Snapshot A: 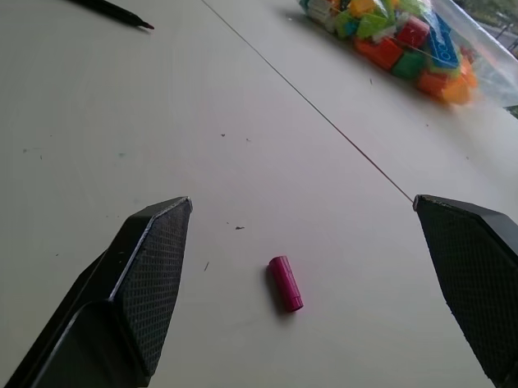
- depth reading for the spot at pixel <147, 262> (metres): 0.070
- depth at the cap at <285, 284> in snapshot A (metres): 0.189
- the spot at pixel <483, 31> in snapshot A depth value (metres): 0.469
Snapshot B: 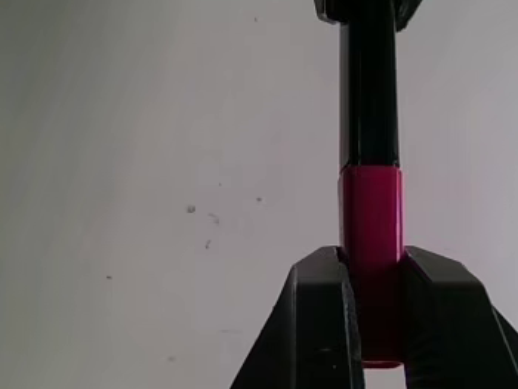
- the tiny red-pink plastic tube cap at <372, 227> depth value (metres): 0.094
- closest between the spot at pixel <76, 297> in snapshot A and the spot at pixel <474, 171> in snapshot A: spot at pixel <76, 297> in snapshot A
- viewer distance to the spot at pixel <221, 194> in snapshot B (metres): 0.163
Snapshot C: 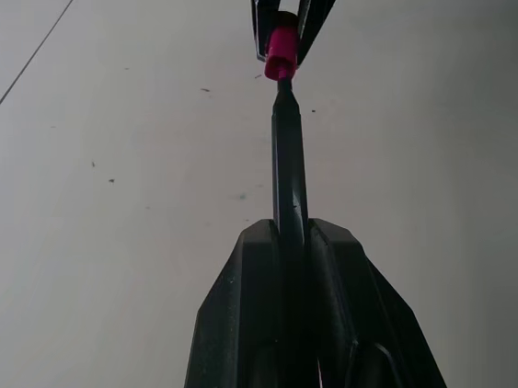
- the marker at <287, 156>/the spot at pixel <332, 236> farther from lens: marker at <287, 156>
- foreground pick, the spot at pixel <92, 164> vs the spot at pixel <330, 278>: spot at pixel <330, 278>
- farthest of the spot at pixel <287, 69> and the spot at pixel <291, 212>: spot at pixel <287, 69>
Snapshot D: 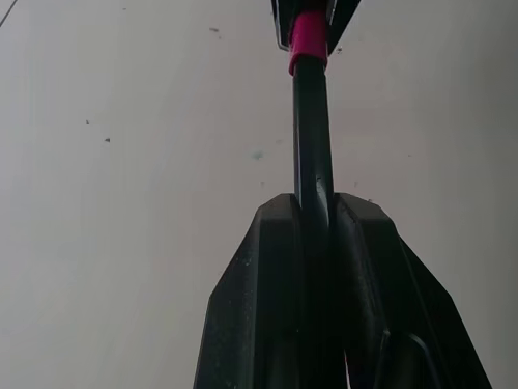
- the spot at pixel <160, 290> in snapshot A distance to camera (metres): 0.076
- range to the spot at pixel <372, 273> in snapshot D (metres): 0.065
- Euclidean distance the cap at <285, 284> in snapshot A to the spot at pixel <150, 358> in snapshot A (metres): 0.127
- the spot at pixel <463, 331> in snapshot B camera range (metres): 0.068
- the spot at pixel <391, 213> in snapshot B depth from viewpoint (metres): 0.094
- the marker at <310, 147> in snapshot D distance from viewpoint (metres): 0.096
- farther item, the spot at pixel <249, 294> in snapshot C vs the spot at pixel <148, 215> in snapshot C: spot at pixel <148, 215> in snapshot C
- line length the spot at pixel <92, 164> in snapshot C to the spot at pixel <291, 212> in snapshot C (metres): 0.168
